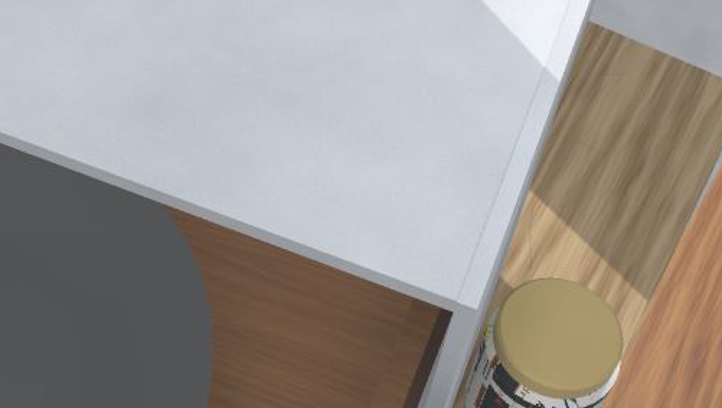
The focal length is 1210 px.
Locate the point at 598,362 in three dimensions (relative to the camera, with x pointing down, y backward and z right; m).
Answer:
(0.086, -0.678, 0.129)

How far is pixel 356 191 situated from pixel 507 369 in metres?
0.379

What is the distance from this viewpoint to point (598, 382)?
673 millimetres

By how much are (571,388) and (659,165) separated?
0.892 ft

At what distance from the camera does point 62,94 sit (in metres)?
0.334

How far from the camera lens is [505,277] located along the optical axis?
820 millimetres

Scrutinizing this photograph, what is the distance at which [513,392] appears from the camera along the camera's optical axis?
68.5 cm

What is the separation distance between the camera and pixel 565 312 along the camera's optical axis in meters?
0.695

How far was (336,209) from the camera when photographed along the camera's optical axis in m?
0.321

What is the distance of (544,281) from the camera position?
0.705m

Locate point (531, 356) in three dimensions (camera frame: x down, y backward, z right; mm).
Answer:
(83, -676, 93)

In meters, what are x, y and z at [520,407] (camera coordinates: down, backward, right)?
(0.113, -0.691, 0.089)

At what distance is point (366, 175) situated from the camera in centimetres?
32.8

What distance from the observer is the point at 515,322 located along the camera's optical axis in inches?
27.08
